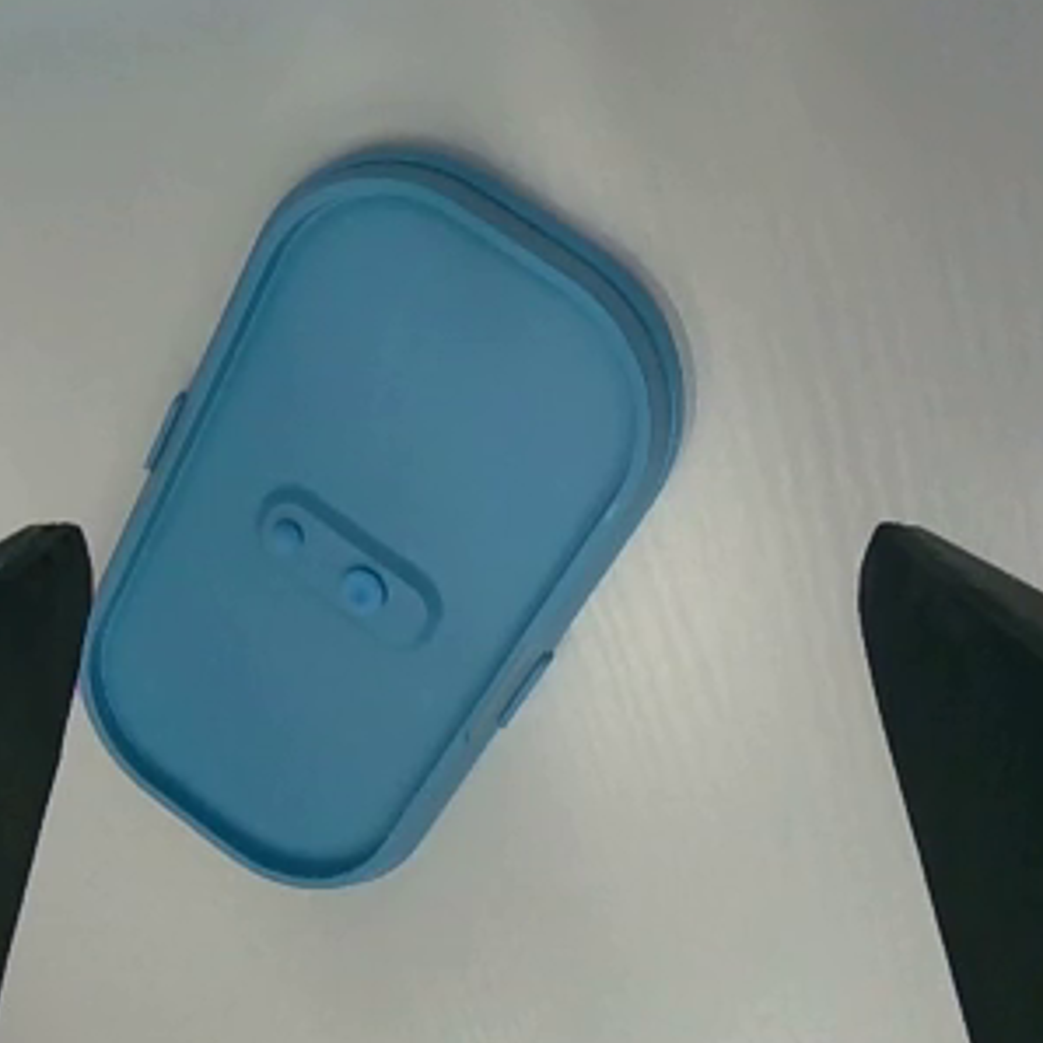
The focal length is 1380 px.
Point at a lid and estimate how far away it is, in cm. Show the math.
Location: (414, 449)
Edge pixels: (181, 401), (554, 637)
Size in the image = √((554 - 181)² + (637 - 401)²) = 441 px
Physical size ≈ 10.0 cm
Depth = focal length × physical size / size in the image = 1380 × 10.0 / 441 = 31.3 cm
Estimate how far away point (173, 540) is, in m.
0.328
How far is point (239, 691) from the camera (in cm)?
33.4
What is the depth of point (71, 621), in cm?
14.5
